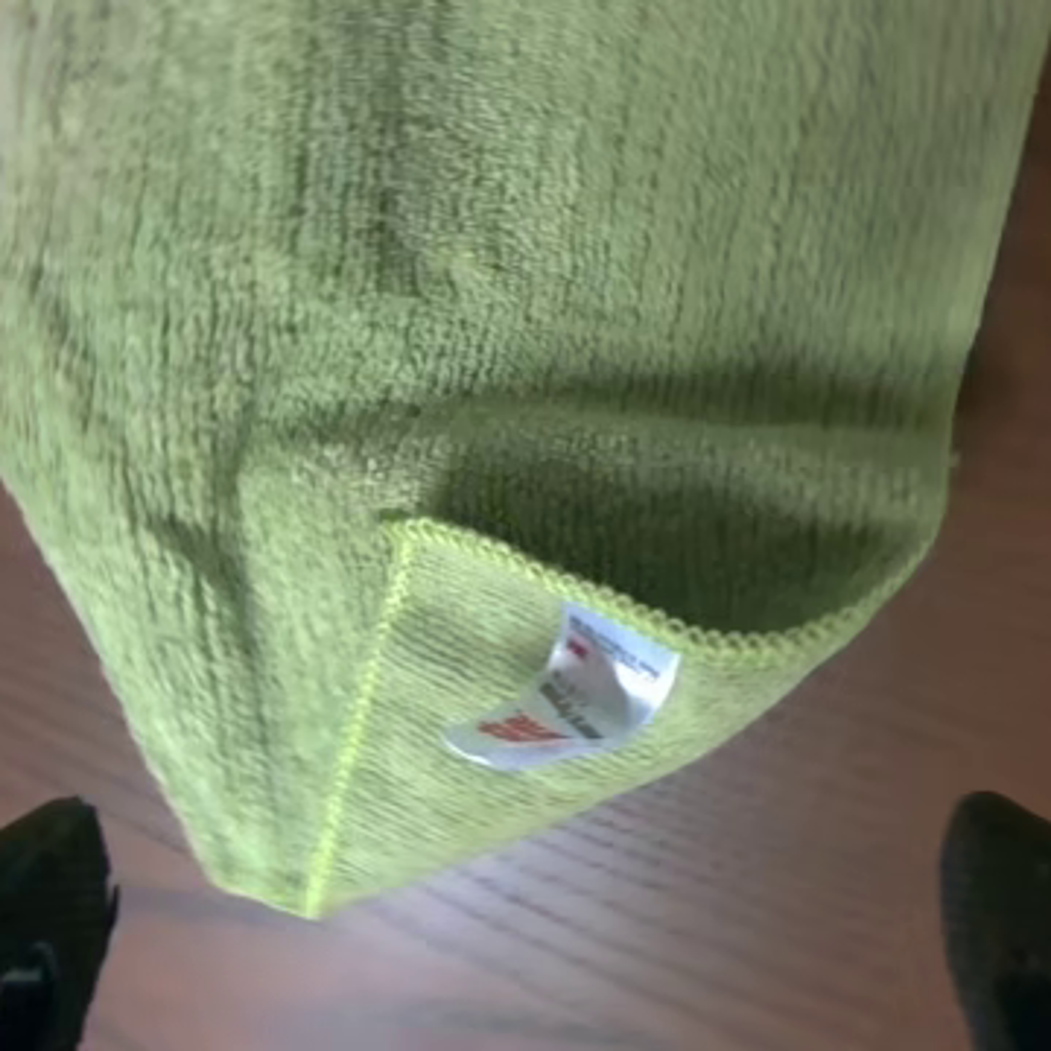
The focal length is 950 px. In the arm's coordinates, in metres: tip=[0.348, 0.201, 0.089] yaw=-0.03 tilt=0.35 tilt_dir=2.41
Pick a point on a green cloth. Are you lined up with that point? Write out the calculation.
Green cloth: at (491, 278)
Where the gripper would land: (646, 599)
Offset right in the image ≈ -0.029 m
Offset up in the image ≈ 0.061 m
Image right, in the arm's axes = (cos(yaw), sin(yaw)) = (cos(-0.03), sin(-0.03)) = (1.000, -0.030)
Image up, in the arm's axes = (-sin(yaw), cos(yaw)) = (0.030, 1.000)
Move = offset right × image right + offset up × image up = -0.029 × (1.000, -0.030) + 0.061 × (0.030, 1.000) = (-0.027, 0.062) m
New position = tip + move = (0.348, 0.201) + (-0.027, 0.062) = (0.321, 0.263) m
Distance to move = √((-0.027)² + 0.062²) = 0.068 m
Lined up (within 0.02 m)? 0.068 ≥ 0.02, so no
